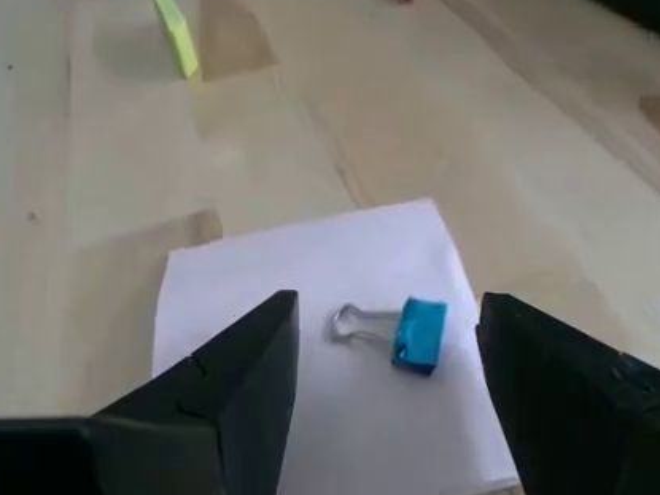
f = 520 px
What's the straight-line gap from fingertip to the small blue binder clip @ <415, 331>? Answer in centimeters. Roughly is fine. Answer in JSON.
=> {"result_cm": 1}
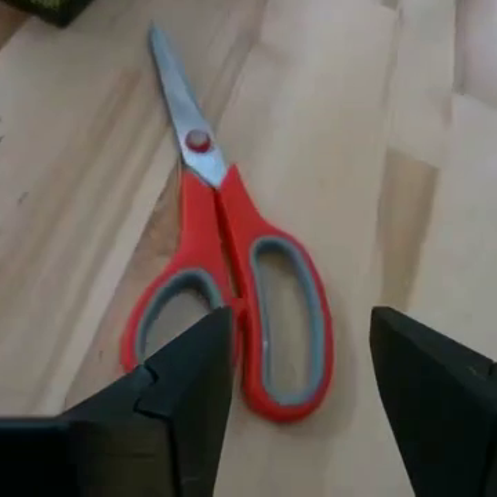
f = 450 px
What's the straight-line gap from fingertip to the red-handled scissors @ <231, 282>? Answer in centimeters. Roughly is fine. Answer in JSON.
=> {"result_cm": 7}
